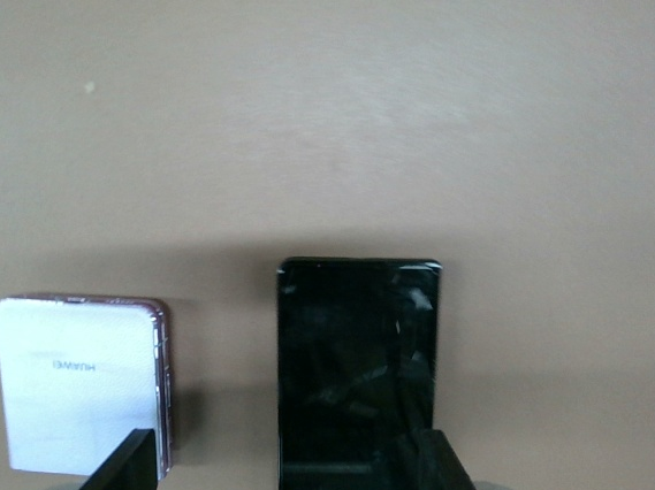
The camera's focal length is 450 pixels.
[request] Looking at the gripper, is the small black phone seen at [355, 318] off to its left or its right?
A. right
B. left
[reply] A
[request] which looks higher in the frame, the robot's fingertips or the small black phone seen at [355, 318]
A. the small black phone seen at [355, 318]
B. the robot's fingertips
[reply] A
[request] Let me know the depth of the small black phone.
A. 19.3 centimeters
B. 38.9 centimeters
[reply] A
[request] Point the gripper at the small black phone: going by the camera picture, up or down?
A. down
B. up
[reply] B
